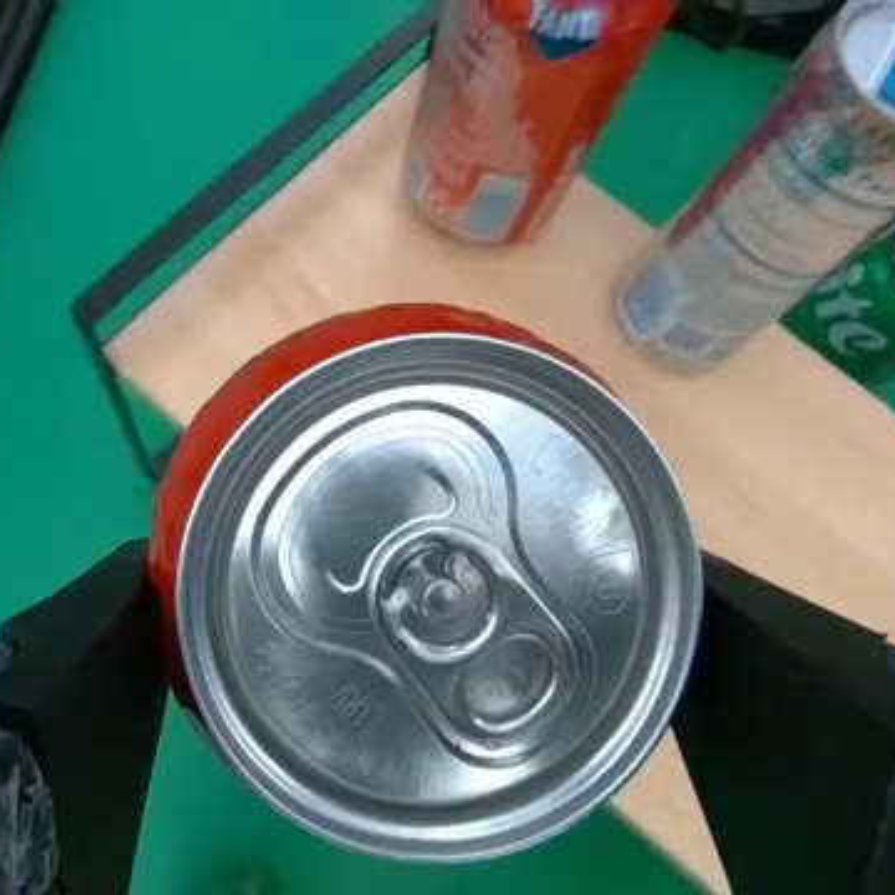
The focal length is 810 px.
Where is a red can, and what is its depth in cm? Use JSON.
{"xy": [533, 58], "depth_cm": 23.3}
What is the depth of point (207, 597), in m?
0.09
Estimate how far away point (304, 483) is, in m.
0.09
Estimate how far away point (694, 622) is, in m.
0.09
